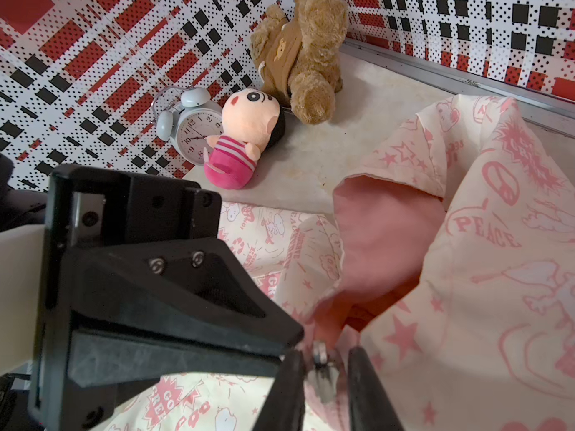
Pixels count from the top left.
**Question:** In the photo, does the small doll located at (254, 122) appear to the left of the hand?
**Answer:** yes

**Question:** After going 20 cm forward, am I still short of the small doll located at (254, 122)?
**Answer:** yes

